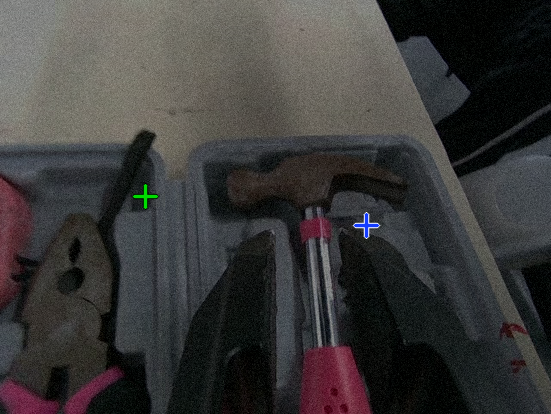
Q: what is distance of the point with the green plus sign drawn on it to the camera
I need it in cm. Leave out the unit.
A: 14.2
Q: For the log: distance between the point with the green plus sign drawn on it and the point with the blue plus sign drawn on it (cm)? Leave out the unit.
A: 9.6
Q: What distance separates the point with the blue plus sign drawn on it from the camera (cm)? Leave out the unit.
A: 15.0
